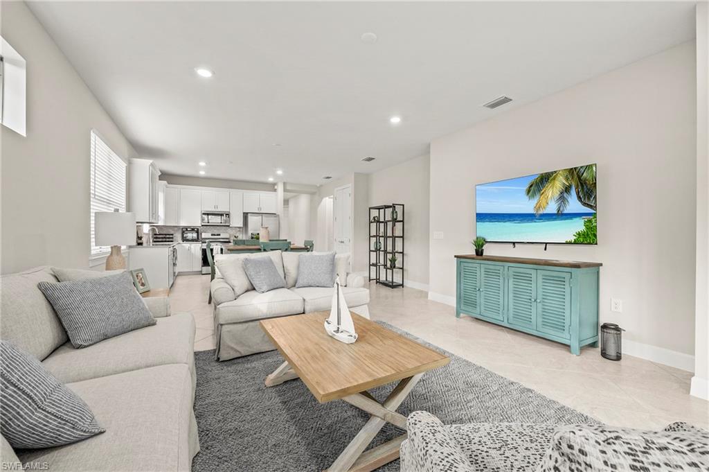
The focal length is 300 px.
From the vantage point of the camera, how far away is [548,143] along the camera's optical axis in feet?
10.7

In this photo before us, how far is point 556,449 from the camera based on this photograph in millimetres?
403

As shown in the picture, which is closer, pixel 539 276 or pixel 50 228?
pixel 50 228

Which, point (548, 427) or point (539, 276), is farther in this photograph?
point (539, 276)

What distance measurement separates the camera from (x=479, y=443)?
782 mm

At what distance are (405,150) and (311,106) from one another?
2336mm

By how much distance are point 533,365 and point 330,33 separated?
3.09 meters

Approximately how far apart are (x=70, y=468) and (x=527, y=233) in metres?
3.83

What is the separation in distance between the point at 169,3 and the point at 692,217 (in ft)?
13.4

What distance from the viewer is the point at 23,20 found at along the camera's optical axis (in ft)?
6.38

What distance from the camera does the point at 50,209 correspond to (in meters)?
2.31

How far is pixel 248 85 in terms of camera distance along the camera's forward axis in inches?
119

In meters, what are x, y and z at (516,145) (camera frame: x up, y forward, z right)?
(1.10, 3.59, 1.95)

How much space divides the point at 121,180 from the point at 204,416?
4.06 m

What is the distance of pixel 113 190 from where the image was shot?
397 cm

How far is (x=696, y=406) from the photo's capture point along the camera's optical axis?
187 centimetres

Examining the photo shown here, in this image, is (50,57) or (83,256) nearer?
(50,57)

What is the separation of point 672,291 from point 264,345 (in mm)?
3435

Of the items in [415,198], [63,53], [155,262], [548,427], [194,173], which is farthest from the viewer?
[194,173]

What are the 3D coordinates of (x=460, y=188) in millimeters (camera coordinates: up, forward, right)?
(697, 4340, 1541)

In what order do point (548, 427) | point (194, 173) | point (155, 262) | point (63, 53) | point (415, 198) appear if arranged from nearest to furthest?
point (548, 427), point (63, 53), point (155, 262), point (415, 198), point (194, 173)

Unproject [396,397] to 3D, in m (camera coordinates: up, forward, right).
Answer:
(-0.81, 1.49, 0.21)

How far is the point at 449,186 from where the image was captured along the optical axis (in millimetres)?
4520
